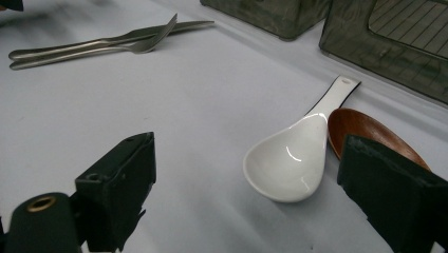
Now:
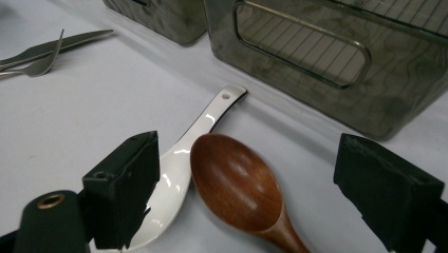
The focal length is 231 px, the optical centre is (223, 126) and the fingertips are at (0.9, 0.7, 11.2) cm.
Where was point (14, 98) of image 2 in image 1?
[121, 69]
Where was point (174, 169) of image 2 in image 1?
[309, 137]
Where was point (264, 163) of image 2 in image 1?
[404, 142]
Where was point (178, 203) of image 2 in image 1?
[321, 168]
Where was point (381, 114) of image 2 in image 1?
out of view
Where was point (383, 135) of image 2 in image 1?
out of view
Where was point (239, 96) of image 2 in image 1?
[357, 83]
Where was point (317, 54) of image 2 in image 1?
out of view
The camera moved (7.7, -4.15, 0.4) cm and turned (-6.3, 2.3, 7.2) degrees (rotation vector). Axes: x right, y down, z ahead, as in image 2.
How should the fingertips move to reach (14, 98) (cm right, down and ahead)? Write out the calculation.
Match in image 1: (121, 69)
Lens distortion: small
Corrected for the turn = (121, 69) rotated by (6.3, -2.3, -7.2) degrees = (98, 55)
Parallax in x = 98 - 14 = 84 px
Pixels from centre = 98 - 223 = -125 px
Depth = (focal length * move right - pixels from centre * move ahead) / parallax = (231 * 7.7 - (-125) * 0.4) / 84 = (1778.7 - (-50)) / 84 = 1828.7 / 84 = 21.8 cm
Right of the camera ~ -20.0 cm
Down from the camera ~ -2.7 cm
Offset = (right, down, depth) - fingertips = (-20.0, -2.7, 21.8) - (0.9, 0.7, 11.2) = (-20.9, -3.4, 10.6) cm
Between the fingers? no
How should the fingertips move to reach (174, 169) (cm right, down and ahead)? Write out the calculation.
Match in image 1: (309, 137)
Lens distortion: small
Corrected for the turn = (309, 137) rotated by (6.3, -2.3, -7.2) degrees = (298, 101)
Parallax in x = 298 - 174 = 124 px
Pixels from centre = 298 - 223 = 75 px
Depth = (focal length * move right - pixels from centre * move ahead) / parallax = (231 * 7.7 - 75 * 0.4) / 124 = (1778.7 - 30) / 124 = 1748.7 / 124 = 14.1 cm
Right of the camera = (x - centre x) * depth / focal length = (174 - 223) * 14.1 / 231 = -3.0 cm
Down from the camera = (y - centre y) * depth / focal length = (169 - 126) * 14.1 / 231 = 2.6 cm
Offset = (right, down, depth) - fingertips = (-3.0, 2.6, 14.1) - (0.9, 0.7, 11.2) = (-3.9, 1.9, 2.9) cm
Between the fingers? no
